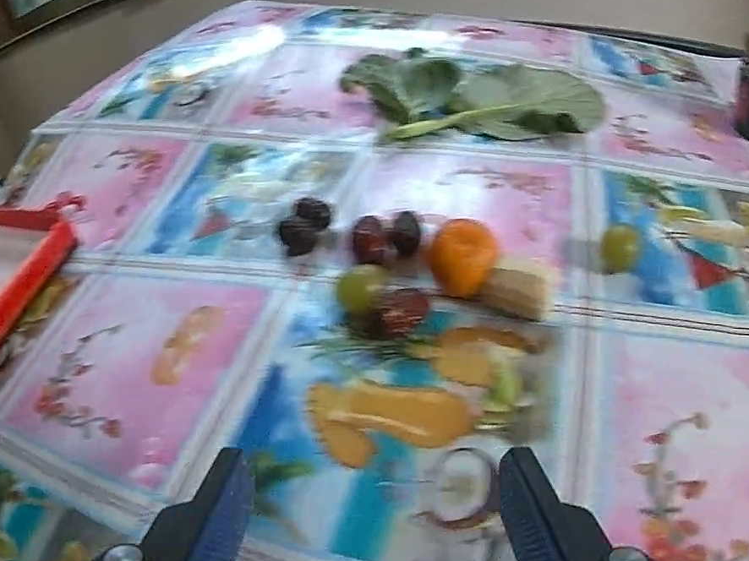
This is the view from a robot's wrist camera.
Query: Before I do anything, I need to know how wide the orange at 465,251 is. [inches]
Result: 1.1
